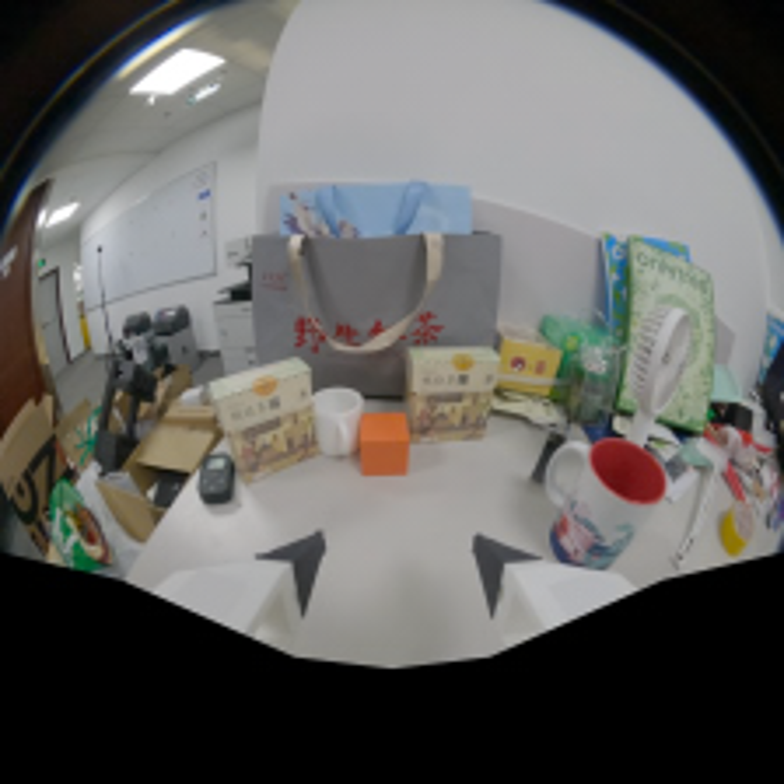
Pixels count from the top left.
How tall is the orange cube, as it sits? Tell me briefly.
It stands 5.0 cm high.
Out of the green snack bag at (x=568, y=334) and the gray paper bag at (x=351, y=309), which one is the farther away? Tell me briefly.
The green snack bag sits farther back.
